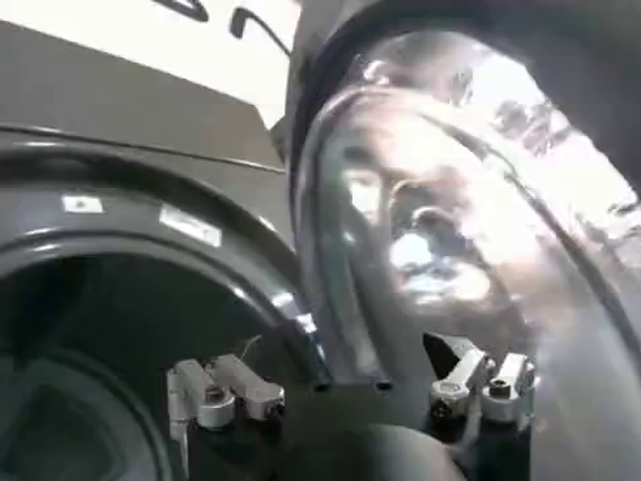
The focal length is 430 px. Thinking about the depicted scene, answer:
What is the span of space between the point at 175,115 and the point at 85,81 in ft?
0.357

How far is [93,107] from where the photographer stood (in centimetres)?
45.3

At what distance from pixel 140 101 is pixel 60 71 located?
0.086m

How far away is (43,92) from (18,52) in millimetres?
45

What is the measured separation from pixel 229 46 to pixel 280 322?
2.380 m

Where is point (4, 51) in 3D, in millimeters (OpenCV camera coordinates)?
(-297, -177, 409)

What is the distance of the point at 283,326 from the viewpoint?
472mm

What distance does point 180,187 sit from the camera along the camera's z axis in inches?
17.63

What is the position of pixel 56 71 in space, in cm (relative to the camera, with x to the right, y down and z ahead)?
(-26.9, -17.2, 44.3)

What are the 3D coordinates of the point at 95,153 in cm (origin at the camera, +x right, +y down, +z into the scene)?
(-20.7, -8.0, 40.0)

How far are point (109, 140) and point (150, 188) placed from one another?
0.248 feet

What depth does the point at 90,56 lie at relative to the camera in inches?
19.08

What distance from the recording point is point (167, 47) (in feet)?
7.035

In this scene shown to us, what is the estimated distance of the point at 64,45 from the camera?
1.529 feet

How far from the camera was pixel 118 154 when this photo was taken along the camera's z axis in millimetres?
449

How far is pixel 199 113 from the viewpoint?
0.587m

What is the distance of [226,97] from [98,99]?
0.742 ft

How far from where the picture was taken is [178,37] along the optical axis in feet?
7.305
